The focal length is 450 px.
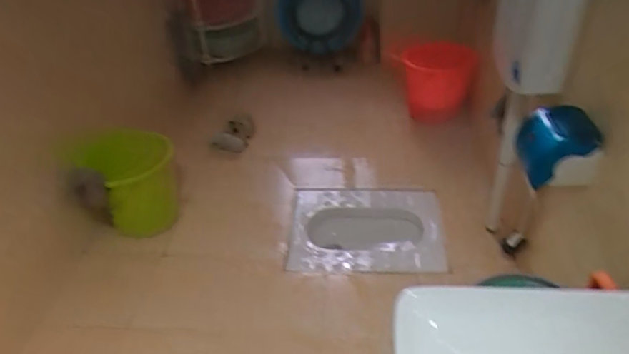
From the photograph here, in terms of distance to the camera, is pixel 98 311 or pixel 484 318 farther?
pixel 98 311

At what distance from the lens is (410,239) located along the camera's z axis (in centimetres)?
171.1

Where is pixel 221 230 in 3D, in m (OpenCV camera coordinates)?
(-0.338, 0.195, 1.635)

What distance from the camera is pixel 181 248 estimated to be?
1.581m

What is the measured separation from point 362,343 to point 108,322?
76.3cm

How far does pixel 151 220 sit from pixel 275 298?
53.6 cm

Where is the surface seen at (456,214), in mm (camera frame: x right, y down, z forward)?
(541, 143, 1724)

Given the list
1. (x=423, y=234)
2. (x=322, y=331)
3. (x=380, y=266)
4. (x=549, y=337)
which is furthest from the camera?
(x=423, y=234)

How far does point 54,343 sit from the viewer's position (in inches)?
49.38

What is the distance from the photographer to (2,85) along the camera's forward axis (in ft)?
3.314

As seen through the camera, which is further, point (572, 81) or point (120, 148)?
point (120, 148)

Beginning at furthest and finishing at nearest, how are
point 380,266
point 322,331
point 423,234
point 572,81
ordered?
1. point 423,234
2. point 380,266
3. point 322,331
4. point 572,81

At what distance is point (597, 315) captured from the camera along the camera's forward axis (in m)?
0.424

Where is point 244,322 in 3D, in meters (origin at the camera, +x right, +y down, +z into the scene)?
(-0.217, 0.453, 1.407)

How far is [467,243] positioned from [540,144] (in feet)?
2.350

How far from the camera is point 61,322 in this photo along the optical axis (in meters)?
1.303

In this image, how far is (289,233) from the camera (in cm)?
164.7

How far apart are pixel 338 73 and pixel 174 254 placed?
3.572 ft

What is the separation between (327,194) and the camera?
5.871 ft

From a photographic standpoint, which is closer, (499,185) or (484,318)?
(484,318)

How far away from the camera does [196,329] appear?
4.557 feet

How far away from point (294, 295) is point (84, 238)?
2.339 ft

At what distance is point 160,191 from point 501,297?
4.374ft
